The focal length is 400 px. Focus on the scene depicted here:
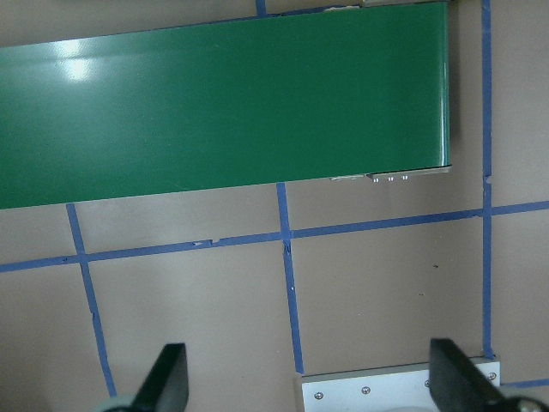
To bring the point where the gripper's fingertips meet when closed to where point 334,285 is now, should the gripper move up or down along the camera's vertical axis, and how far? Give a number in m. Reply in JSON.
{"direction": "down", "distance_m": 0.039}

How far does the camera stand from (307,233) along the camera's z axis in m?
0.471

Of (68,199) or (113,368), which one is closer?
(68,199)

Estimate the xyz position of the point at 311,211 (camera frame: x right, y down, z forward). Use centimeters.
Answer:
(4.1, 0.6, 46.6)

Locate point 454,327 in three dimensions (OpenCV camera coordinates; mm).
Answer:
(222, 152, 498)

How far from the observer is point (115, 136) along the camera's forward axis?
1.244 feet

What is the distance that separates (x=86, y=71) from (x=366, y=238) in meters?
0.343

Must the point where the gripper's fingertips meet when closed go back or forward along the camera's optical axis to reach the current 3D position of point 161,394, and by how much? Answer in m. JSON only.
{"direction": "back", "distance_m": 0.046}

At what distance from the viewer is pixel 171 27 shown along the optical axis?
1.395 feet

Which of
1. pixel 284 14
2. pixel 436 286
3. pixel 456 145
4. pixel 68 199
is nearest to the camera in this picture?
pixel 68 199

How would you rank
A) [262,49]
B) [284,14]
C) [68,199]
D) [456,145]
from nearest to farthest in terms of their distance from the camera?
[262,49], [68,199], [284,14], [456,145]

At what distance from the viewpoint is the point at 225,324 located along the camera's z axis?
1.629ft

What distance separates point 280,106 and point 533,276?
375 millimetres

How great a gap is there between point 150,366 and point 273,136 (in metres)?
0.338

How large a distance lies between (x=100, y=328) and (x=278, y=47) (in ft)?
1.290

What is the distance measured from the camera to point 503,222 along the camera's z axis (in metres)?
0.470

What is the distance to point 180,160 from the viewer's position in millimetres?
382

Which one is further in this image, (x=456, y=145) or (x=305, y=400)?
(x=305, y=400)

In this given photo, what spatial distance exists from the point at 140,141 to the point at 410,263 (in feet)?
1.096

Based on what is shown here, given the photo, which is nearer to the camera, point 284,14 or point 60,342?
point 284,14

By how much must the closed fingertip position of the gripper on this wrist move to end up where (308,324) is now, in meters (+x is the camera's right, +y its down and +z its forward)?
(0.028, 0.090, 0.337)

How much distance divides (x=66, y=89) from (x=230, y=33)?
0.530 ft

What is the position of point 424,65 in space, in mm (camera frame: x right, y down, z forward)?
(136, -129, 367)

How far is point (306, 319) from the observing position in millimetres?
495

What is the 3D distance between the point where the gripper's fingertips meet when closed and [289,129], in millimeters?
254

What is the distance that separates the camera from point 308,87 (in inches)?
14.59

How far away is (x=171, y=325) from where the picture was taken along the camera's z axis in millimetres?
496
